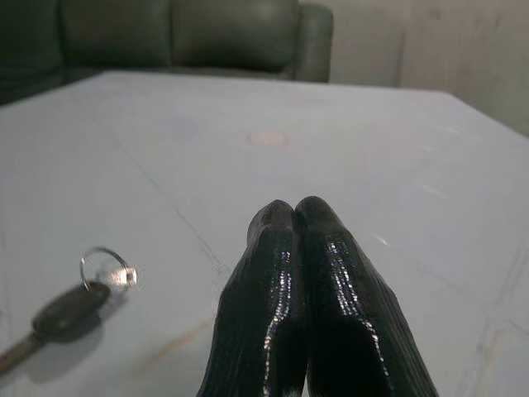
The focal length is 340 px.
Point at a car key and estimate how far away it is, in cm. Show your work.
Pixel: (69, 318)
Edge pixels: (42, 309), (60, 342)
Span in pixels = sqrt((60 - 42)^2 + (342 - 309)^2) = 38 px
Real span: about 1.7 cm
Depth = focal length * real span / span in pixels = 340 * 1.7 / 38 = 15.2 cm
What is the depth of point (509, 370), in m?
0.156
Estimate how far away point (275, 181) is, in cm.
32.4
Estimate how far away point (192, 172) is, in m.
0.331
